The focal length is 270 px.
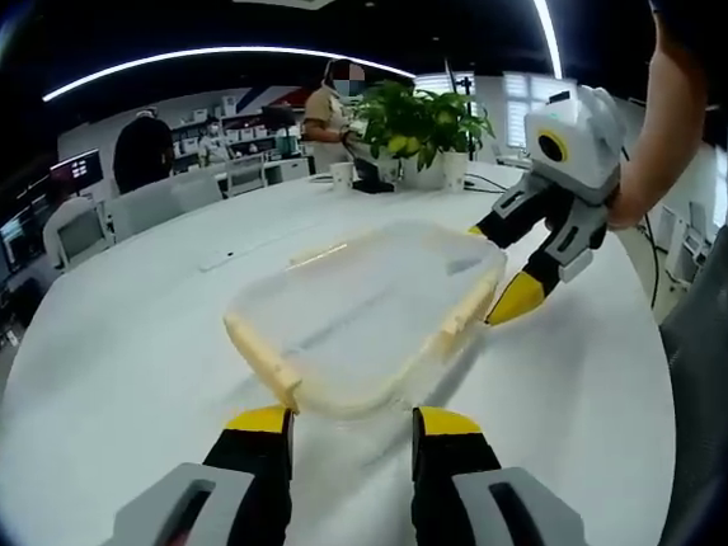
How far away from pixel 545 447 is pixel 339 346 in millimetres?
141

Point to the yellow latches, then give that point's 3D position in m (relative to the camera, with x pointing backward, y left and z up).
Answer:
[264,363], at (-0.101, 0.041, -0.037)

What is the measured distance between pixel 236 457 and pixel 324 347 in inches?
2.43

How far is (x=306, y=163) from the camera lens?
10.764ft

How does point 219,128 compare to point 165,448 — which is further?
point 219,128

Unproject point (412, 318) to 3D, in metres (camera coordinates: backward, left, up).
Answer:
(-0.138, -0.025, -0.024)

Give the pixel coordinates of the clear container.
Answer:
[365,312]

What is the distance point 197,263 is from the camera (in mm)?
372

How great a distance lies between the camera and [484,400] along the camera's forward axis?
0.149 metres

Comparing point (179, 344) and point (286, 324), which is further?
point (179, 344)

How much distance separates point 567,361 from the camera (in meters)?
0.164

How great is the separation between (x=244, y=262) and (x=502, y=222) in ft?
1.079

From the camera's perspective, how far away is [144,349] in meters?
0.197

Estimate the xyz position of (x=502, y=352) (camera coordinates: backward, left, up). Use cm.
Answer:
(-18.5, -11.0, -6.1)

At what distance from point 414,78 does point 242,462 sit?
7226mm

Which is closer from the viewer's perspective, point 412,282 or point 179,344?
point 412,282

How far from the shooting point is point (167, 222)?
2.334ft

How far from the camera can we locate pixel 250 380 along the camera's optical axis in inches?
6.87

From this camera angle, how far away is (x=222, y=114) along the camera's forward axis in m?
4.532
